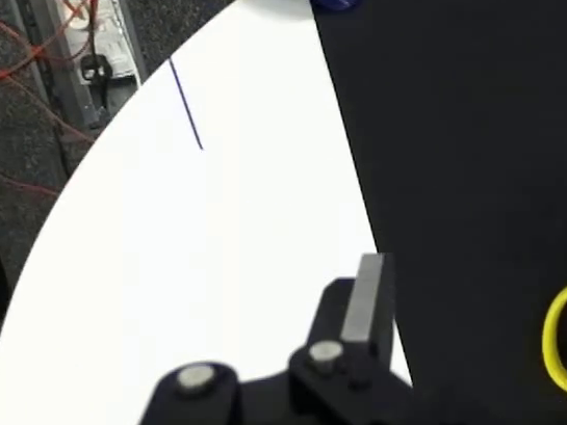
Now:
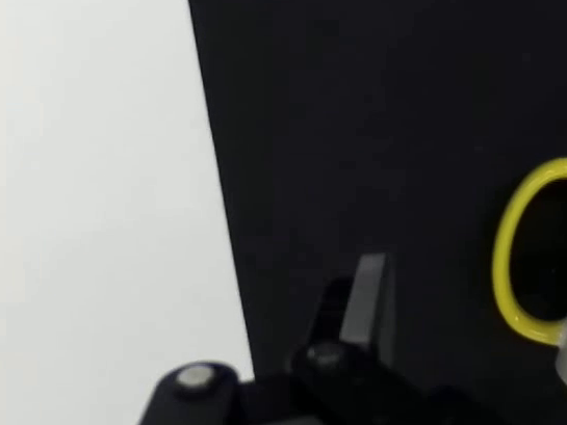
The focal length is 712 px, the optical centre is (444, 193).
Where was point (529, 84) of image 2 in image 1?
[557, 237]
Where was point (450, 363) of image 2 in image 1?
[525, 403]
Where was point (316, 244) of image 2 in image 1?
[437, 332]
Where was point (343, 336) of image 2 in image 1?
on the gripper
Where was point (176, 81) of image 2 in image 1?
[357, 250]
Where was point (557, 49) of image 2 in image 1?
out of view
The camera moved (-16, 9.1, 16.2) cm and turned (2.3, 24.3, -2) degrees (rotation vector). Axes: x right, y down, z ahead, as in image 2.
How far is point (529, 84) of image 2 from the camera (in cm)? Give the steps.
Match in image 1: (557, 237)
Lens distortion: small
With the camera's turn undone = (557, 237) rotated by (-2.3, -24.3, 2) degrees = (247, 266)
Parallax in x = 247 - 529 = -282 px
Pixels from centre = 247 - 444 = -197 px
Depth = (focal length * move right - pixels from centre * move ahead) / parallax = (712 * (-16) - (-197) * 16.2) / (-282) = (-11392 - (-3191.4)) / (-282) = -8200.6 / (-282) = 29.1 cm
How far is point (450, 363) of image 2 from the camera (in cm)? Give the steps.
Match in image 1: (525, 403)
Lens distortion: small
With the camera's turn undone = (525, 403) rotated by (-2.3, -24.3, 2) degrees = (206, 443)
Parallax in x = 206 - 450 = -244 px
Pixels from centre = 206 - 444 = -238 px
Depth = (focal length * move right - pixels from centre * move ahead) / parallax = (712 * (-16) - (-238) * 16.2) / (-244) = (-11392 - (-3855.6)) / (-244) = -7536.4 / (-244) = 30.9 cm
